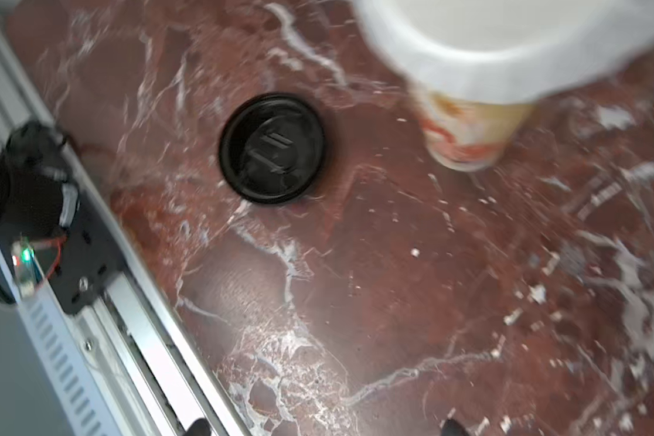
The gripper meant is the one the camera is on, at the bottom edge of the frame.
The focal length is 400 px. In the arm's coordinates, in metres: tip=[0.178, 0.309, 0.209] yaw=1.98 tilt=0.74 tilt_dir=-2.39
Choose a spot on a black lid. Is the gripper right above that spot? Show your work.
Black lid: pixel (273, 140)
Spot straight below the gripper: (406, 352)
Gap right in the picture ≈ -0.103 m
Gap up in the picture ≈ 0.155 m
Picture right, in the arm's axes = (cos(yaw), sin(yaw)) = (cos(1.98), sin(1.98)) = (-0.398, 0.917)
Picture up, in the arm's axes = (-sin(yaw), cos(yaw)) = (-0.917, -0.398)
Move = gap right × picture right + gap up × picture up = -0.103 × (-0.398, 0.917) + 0.155 × (-0.917, -0.398) = (-0.101, -0.156) m
New position = tip + move = (0.178, 0.309) + (-0.101, -0.156) = (0.077, 0.153) m
Distance to move = √((-0.101)² + (-0.156)²) = 0.186 m
Lined up (within 0.02 m)? 0.186 ≥ 0.02, so no
